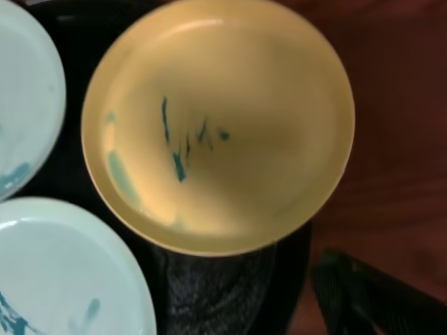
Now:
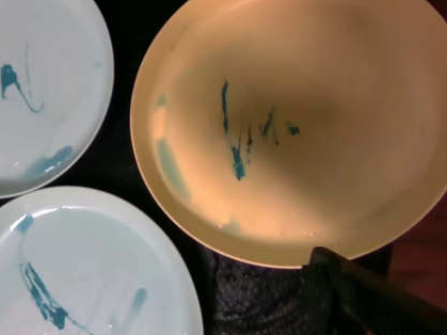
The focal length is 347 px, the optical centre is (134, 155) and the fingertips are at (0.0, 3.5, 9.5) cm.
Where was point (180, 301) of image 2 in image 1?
[135, 300]
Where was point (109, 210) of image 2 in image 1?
[66, 220]
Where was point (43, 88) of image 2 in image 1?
[1, 111]
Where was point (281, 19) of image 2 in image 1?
[207, 44]
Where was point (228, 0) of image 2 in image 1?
[162, 28]
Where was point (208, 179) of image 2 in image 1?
[154, 184]
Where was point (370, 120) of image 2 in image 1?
[284, 124]
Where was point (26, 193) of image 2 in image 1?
out of view
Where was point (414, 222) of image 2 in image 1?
[318, 206]
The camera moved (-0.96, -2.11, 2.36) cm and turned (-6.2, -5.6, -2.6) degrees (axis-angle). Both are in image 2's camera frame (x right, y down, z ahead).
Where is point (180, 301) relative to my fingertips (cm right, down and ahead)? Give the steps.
Same point in image 1: (135, 300)
Lens distortion: small
Corrected for the turn = (135, 300) rotated by (6.2, 5.6, 2.6) degrees = (163, 259)
Parallax in y = 259 - 301 = -42 px
Pixels from centre = 259 - 155 = 104 px
Depth = (focal length · move down - pixels from centre · move ahead) / parallax = (347 · (-2.11) - 104 · 2.36) / (-42) = (-732.17 - 245.44) / (-42) = -977.61 / (-42) = 23.3 cm
Right of the camera = (x - centre x) · depth / focal length = (180 - 134) · 23.3 / 347 = 3.1 cm
Down from the camera = (y - centre y) · depth / focal length = (301 - 155) · 23.3 / 347 = 9.8 cm
From the fingertips = (right, down, depth) - fingertips = (3.1, 9.8, 23.3) - (0.0, 3.5, 9.5) = (3.1, 6.3, 13.8) cm
Would the fingertips close on that exact spot? no
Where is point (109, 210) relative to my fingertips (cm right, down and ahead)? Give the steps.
Same point in image 1: (66, 220)
Lens distortion: small
Corrected for the turn = (66, 220) rotated by (6.2, 5.6, 2.6) degrees = (99, 179)
Parallax in y = 179 - 210 = -31 px
Pixels from centre = 179 - 155 = 24 px
Depth = (focal length · move down - pixels from centre · move ahead) / parallax = (347 · (-2.11) - 24 · 2.36) / (-31) = (-732.17 - 56.64) / (-31) = -788.81 / (-31) = 25.4 cm
Right of the camera = (x - centre x) · depth / focal length = (109 - 134) · 25.4 / 347 = -1.8 cm
Down from the camera = (y - centre y) · depth / focal length = (210 - 155) · 25.4 / 347 = 4.0 cm
From the fingertips = (right, down, depth) - fingertips = (-1.8, 4.0, 25.4) - (0.0, 3.5, 9.5) = (-1.8, 0.5, 15.9) cm
Would the fingertips close on that exact spot? no
